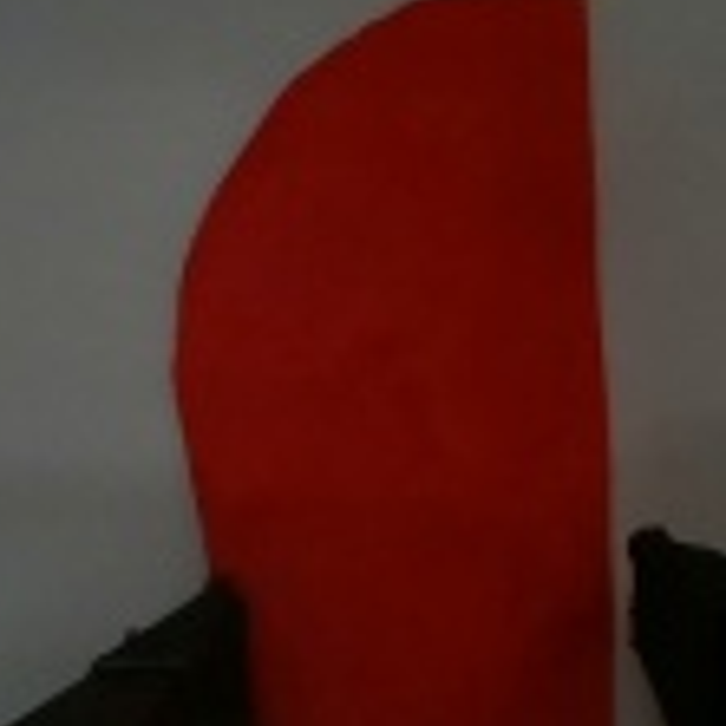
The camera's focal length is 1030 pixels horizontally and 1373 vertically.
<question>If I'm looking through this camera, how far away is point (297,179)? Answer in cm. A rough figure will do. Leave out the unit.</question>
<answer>15</answer>
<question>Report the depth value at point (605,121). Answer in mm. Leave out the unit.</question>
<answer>159</answer>
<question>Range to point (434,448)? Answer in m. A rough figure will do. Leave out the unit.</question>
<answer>0.15</answer>
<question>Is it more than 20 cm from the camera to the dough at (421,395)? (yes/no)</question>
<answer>No.</answer>
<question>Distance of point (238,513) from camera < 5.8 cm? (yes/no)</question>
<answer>No.</answer>
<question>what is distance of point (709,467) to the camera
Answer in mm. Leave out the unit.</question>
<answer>152</answer>
